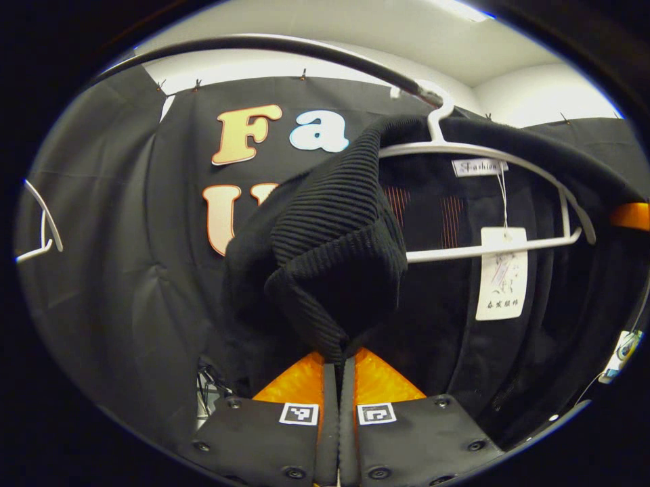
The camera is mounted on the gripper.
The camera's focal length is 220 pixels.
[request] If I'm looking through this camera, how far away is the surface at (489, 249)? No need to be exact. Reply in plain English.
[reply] I'd estimate 14 centimeters.
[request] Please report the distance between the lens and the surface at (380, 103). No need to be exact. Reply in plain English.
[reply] I'd say 86 centimeters.
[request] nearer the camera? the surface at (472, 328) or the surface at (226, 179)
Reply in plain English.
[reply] The nearer one is the surface at (472, 328).
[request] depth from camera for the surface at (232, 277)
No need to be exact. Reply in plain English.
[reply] The depth is 15 centimeters.
